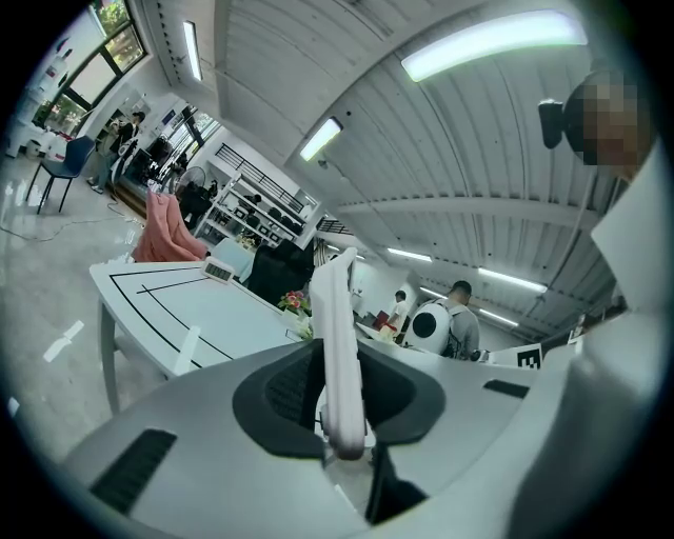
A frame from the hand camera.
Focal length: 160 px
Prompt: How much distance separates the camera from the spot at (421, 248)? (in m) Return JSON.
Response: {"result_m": 3.73}

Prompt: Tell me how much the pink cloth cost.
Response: I can't tell what the pink cloth cost from the photo.

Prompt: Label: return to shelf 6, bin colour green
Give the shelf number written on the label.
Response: The label says shelf 6.

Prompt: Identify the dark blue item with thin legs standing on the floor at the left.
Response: It is a chair.

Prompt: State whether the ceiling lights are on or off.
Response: Switched on

